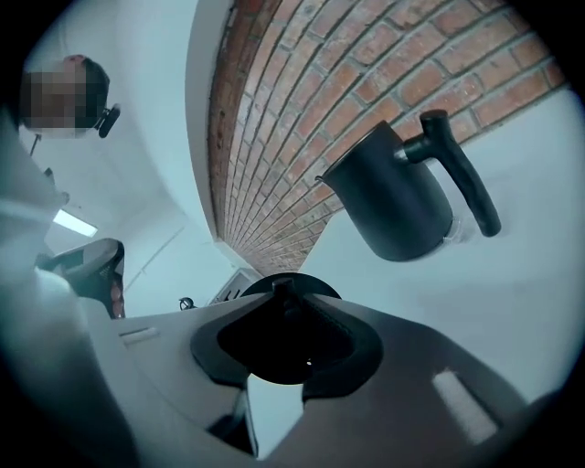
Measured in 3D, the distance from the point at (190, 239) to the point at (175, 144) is 237.2 cm.
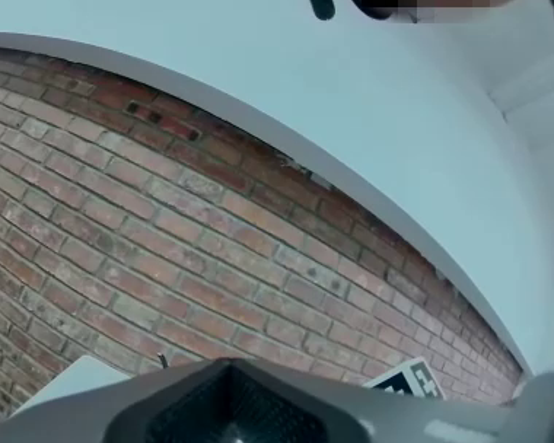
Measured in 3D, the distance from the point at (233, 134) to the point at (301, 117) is 18.9 cm.
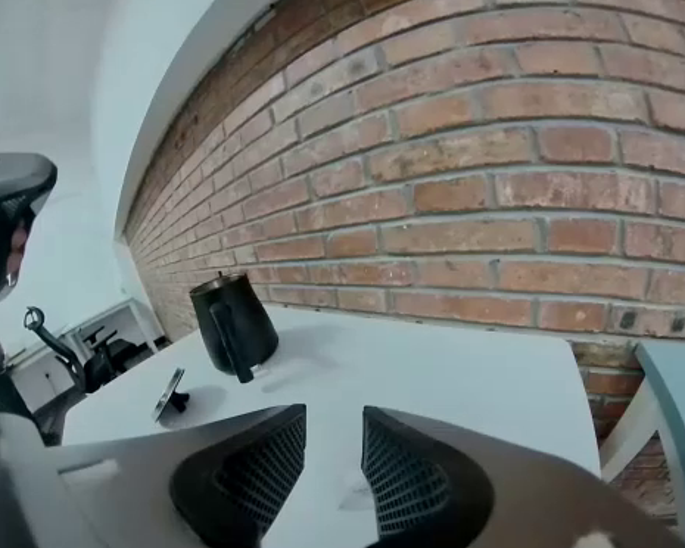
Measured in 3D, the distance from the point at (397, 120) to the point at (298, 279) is 37.6 cm.
